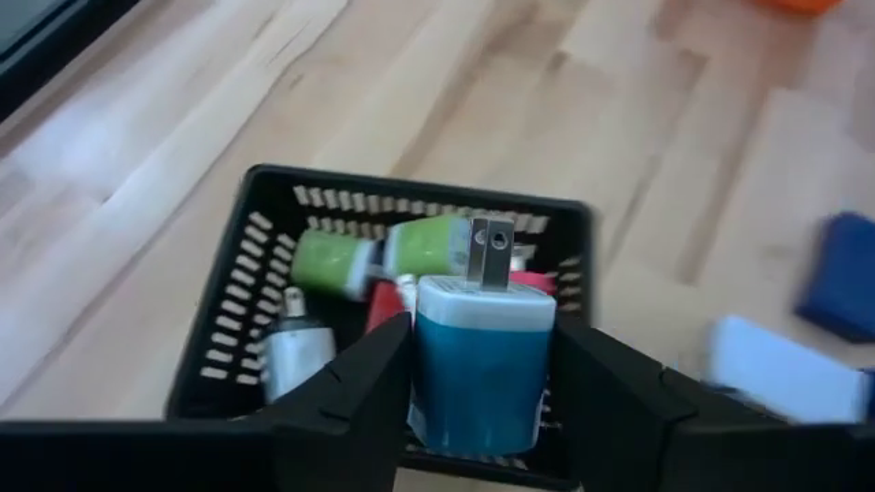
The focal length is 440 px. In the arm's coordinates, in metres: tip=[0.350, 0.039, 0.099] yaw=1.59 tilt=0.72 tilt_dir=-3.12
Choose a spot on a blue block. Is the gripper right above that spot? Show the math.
Blue block: at (837, 302)
Spot straight below the gripper: (482, 327)
Error right in the image ~ 0.180 m
Error up in the image ~ 0.031 m
Image right, in the arm's axes = (cos(yaw), sin(yaw)) = (cos(1.59), sin(1.59)) = (-0.019, 1.000)
Image up, in the arm's axes = (-sin(yaw), cos(yaw)) = (-1.000, -0.019)
Move = error right * image right + error up * image up = 0.180 * (-0.019, 1.000) + 0.031 * (-1.000, -0.019) = (-0.034, 0.179) m
New position = tip + move = (0.350, 0.039) + (-0.034, 0.179) = (0.316, 0.218) m
Distance to move = sqrt((-0.034)**2 + 0.179**2) = 0.182 m
Lined up (within 0.02 m)? 0.182 >= 0.02, so no
